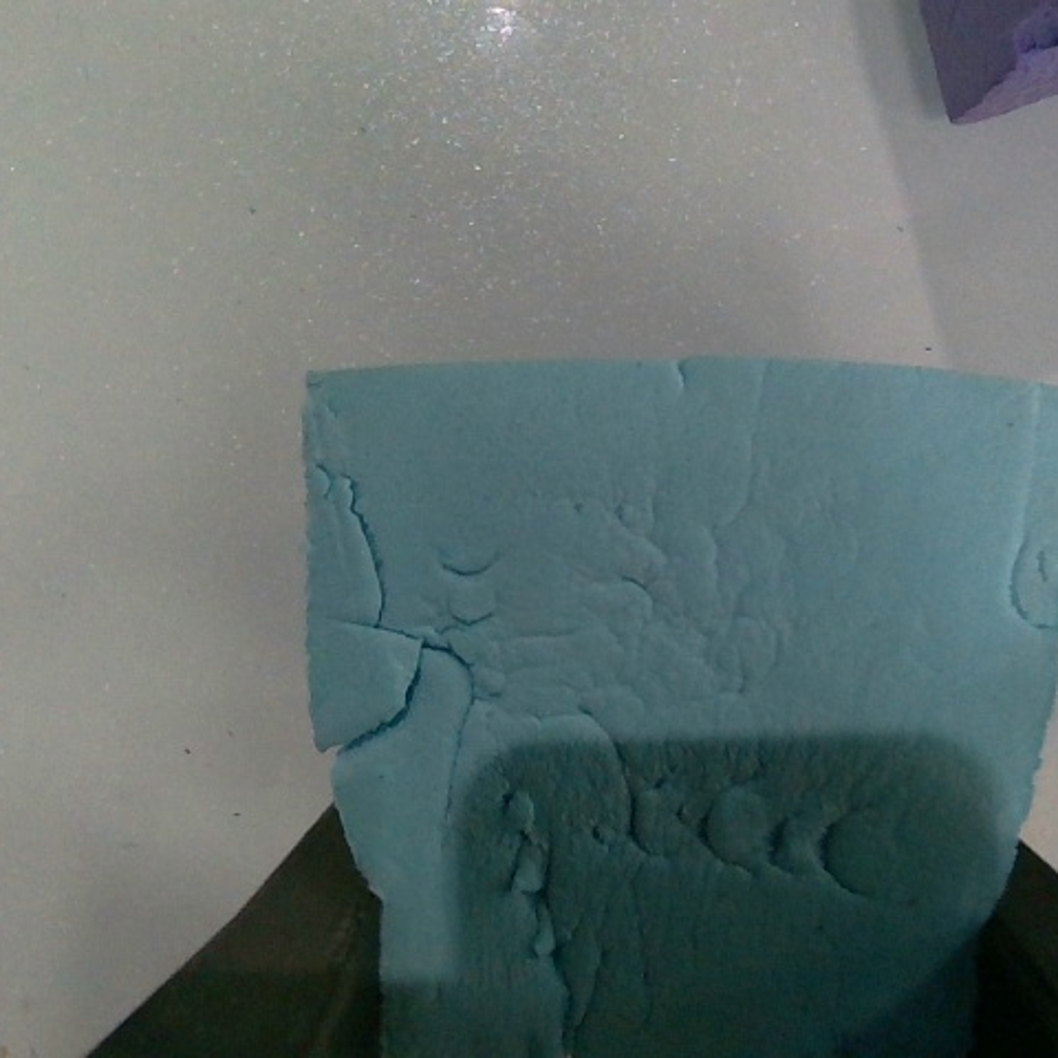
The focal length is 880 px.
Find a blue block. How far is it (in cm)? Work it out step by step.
Pixel: (684, 664)
Edge pixels: (311, 708), (1052, 708)
Span in the image = 1052 - 311 = 741 px
Actual span ≈ 5.7 cm
Distance = focal length × actual span / span in the image = 880 × 5.7 / 741 = 6.8 cm
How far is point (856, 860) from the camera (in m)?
0.067
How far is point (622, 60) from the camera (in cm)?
12.6
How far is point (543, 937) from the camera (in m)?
0.067
